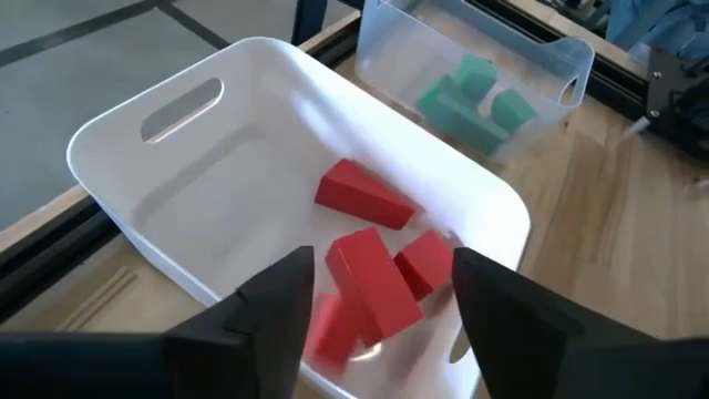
how wide is the green block near (513, 111), more than 69 millimetres?
a: No
b: Yes
-> a
Which of these two is further from the camera: the red brick near (352, 193), the green block near (513, 111)?
a: the red brick
b: the green block
-> b
I'd like the real length of the red brick near (352, 193), please.
a: 103 millimetres
b: 64 millimetres
-> b
